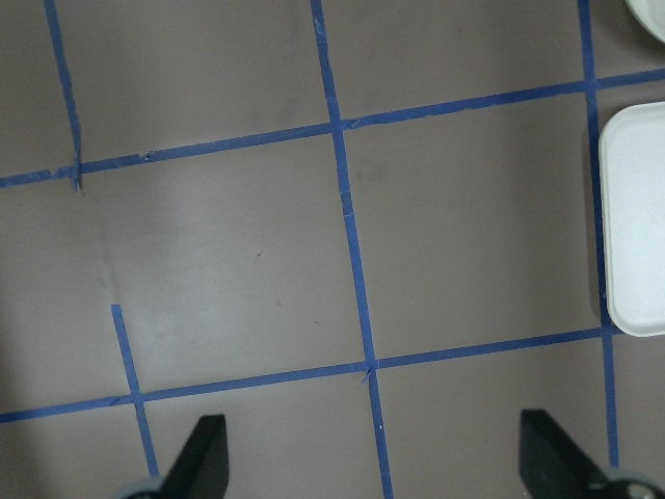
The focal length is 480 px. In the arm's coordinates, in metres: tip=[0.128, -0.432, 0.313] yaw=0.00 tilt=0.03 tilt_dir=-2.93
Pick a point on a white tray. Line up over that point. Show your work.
White tray: pixel (634, 135)
Where the gripper would land: (357, 276)
Offset right in the image ≈ 0.262 m
Offset up in the image ≈ 0.133 m
Image right, in the arm's axes = (cos(yaw), sin(yaw)) = (cos(0.00), sin(0.00)) = (1.000, 0.000)
Image up, in the arm's axes = (-sin(yaw), cos(yaw)) = (0.000, 1.000)
Move = offset right × image right + offset up × image up = 0.262 × (1.000, 0.000) + 0.133 × (0.000, 1.000) = (0.262, 0.133) m
Target = tip + move = (0.128, -0.432) + (0.262, 0.133) = (0.390, -0.299) m
Length of the move = √(0.262² + 0.133²) = 0.294 m
Lined up to begin with (within 0.02 m)? 0.294 ≥ 0.02, so no
